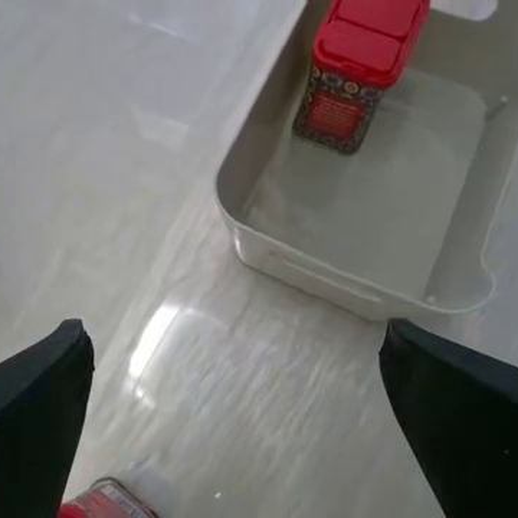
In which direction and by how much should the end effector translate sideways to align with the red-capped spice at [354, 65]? It's 2.8 in to the right.
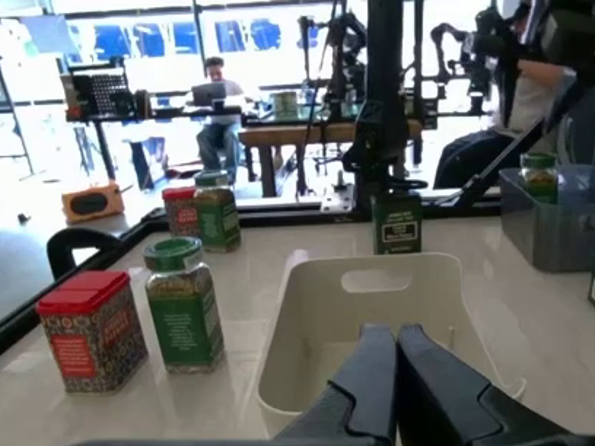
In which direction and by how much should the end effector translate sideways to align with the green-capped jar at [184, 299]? It's 5.5 in to the left.
